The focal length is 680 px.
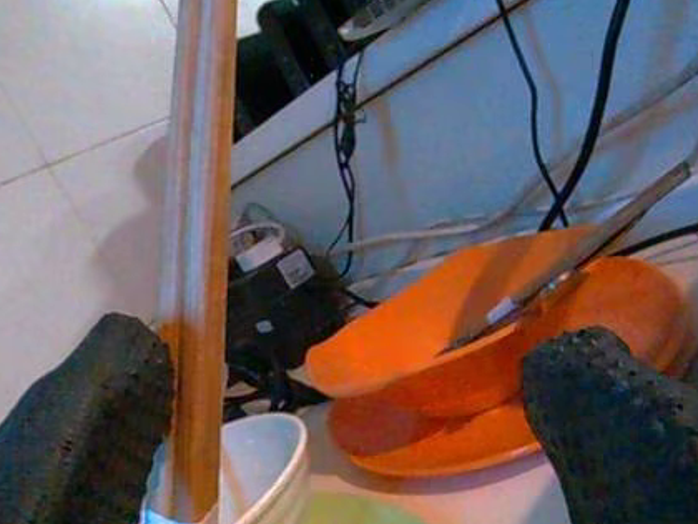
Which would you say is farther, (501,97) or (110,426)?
(501,97)

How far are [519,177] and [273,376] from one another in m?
0.275

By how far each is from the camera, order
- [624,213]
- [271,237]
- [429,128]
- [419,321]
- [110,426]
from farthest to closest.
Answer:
1. [271,237]
2. [429,128]
3. [419,321]
4. [624,213]
5. [110,426]

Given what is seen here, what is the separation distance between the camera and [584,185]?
0.491m

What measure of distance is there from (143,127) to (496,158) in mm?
522

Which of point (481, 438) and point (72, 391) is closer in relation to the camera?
point (72, 391)

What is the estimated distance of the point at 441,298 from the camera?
471 mm

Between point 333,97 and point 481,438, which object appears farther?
point 333,97

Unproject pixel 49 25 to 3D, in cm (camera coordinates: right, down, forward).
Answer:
(-37.9, -29.7, 82.8)

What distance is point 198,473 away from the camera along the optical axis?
99 mm

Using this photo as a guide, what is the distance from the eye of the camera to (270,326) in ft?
2.177

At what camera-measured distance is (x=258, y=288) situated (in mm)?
671

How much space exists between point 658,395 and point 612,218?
240 millimetres

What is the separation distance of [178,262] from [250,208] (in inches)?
27.66

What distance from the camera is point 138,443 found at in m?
0.081

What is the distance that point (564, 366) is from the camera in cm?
9.3

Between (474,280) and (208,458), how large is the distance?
37.9cm

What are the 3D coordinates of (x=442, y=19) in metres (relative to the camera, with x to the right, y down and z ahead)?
(0.068, -0.176, 0.498)

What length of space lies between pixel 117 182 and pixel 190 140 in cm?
77.3

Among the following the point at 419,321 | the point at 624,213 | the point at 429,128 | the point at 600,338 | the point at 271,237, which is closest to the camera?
the point at 600,338

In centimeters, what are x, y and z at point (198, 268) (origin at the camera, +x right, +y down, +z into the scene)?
(-2.4, 0.1, 10.4)

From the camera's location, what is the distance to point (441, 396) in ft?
1.159

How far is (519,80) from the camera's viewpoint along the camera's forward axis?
1.588 ft
